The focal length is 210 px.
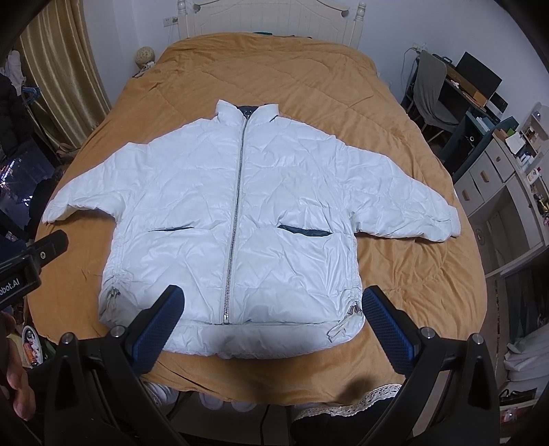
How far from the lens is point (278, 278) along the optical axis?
34.9cm

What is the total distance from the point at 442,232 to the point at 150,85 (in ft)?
4.729

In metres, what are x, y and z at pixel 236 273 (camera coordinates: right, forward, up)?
(-0.059, 0.353, -0.078)

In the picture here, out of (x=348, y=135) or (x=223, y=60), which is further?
(x=223, y=60)

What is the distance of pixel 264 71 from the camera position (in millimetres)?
915

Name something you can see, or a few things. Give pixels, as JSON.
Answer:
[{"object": "chair", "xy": [432, 92]}]

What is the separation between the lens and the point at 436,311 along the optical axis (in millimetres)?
338

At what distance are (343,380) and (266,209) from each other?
1.164ft

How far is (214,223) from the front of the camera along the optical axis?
0.404m

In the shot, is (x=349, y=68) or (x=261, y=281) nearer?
(x=261, y=281)

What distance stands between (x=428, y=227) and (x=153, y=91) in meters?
1.286

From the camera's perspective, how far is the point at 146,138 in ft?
2.035

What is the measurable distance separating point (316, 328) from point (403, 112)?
1.008 m

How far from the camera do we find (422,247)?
417 millimetres

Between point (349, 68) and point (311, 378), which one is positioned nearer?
point (311, 378)

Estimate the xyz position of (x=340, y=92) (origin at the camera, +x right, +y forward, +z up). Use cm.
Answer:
(33.1, 81.4, 63.8)

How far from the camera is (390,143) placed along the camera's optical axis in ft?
1.953

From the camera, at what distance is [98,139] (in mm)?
621
